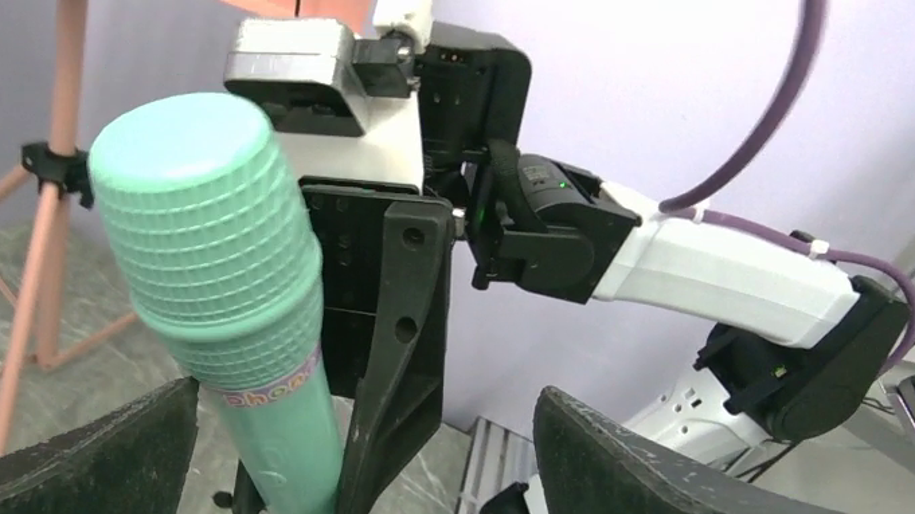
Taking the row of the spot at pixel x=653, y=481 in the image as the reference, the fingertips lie above it.
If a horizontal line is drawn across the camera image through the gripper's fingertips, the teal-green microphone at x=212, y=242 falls above it.
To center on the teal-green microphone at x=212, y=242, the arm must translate left.
